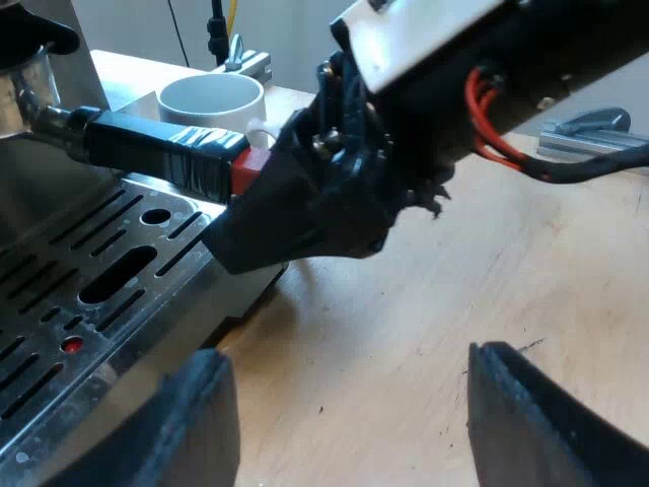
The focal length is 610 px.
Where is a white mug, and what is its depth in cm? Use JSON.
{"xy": [211, 95], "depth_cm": 50.4}
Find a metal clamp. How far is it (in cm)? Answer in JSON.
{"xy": [599, 131], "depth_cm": 58.7}
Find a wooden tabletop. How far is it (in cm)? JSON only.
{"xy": [437, 293], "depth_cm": 42.8}
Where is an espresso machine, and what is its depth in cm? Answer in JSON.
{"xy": [42, 122], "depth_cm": 30.4}
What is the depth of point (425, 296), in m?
0.425
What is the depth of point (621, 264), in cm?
45.3
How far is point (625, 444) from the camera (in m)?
0.080
